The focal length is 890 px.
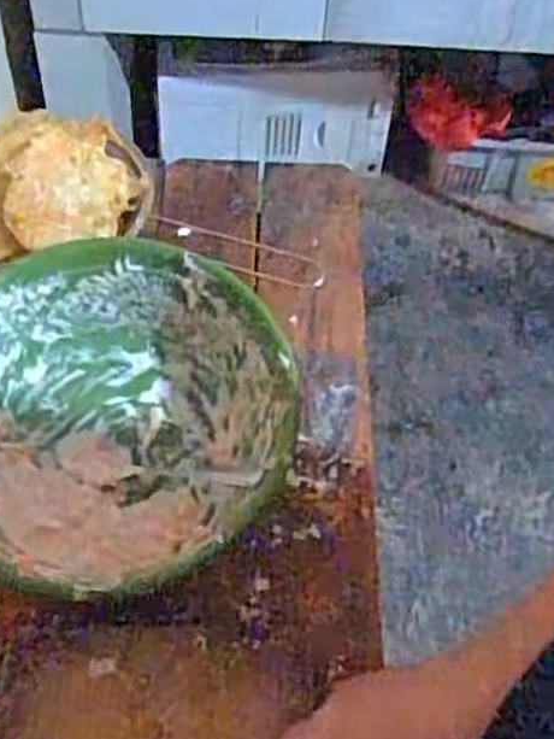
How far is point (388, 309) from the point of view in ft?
5.397

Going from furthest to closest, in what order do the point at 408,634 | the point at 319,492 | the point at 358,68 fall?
the point at 358,68 → the point at 408,634 → the point at 319,492

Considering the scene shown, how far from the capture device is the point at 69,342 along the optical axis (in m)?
0.663

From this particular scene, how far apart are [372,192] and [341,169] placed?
8.1 cm

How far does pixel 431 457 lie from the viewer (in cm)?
148.6

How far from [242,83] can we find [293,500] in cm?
121.5

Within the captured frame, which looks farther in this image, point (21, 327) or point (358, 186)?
point (358, 186)

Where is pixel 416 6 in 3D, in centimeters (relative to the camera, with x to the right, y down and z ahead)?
(22.6, -57.6, 138.8)

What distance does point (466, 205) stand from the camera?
1.883 metres

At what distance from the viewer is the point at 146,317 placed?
2.159 ft

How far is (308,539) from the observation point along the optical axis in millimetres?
610

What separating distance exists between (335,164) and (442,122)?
21.9 centimetres

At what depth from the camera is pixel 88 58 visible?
4.974 feet

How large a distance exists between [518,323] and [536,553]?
1.434 feet

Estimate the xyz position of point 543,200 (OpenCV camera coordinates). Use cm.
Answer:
(55.0, -35.4, 190.9)

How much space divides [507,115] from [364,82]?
0.930 feet

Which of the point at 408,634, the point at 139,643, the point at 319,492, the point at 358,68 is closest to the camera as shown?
the point at 139,643

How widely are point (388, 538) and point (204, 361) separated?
31.63 inches

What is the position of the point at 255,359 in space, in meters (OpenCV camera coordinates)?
(-0.015, -0.007, 0.613)

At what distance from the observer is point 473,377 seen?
160.4 cm

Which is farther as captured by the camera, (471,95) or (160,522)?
(471,95)

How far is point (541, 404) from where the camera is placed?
160.2cm

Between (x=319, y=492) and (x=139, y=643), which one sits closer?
(x=139, y=643)
